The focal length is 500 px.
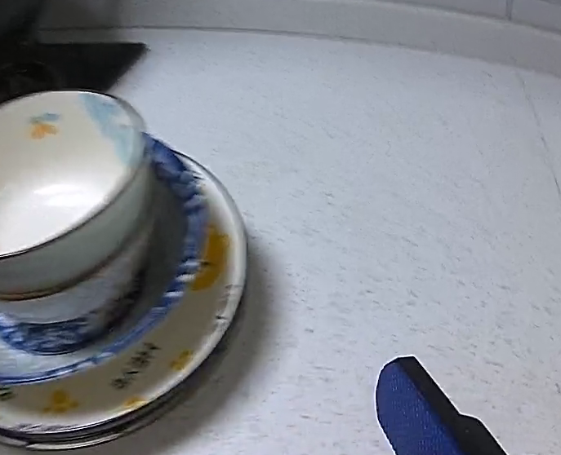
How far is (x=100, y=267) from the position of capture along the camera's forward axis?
0.687ft

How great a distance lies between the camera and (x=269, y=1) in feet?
1.793

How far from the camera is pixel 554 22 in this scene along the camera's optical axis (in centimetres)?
49.7

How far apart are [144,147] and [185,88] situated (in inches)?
11.45

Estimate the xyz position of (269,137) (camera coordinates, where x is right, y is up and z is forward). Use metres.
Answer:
(-0.008, 0.076, 0.420)

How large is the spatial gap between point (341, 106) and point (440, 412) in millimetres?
391

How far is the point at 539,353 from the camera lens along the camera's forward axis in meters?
0.272

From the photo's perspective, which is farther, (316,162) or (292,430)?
(316,162)

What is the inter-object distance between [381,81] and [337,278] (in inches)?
10.10

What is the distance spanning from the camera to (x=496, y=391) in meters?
0.256

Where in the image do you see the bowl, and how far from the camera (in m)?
(35, 191), 0.245 m

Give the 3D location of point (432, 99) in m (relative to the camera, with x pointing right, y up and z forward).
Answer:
(0.153, 0.122, 0.466)

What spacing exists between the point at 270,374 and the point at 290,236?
0.106 meters

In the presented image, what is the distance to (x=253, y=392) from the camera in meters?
0.257

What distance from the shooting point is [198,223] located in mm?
239

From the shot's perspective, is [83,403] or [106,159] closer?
[83,403]

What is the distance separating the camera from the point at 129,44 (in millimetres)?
553

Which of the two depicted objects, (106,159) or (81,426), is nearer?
(81,426)
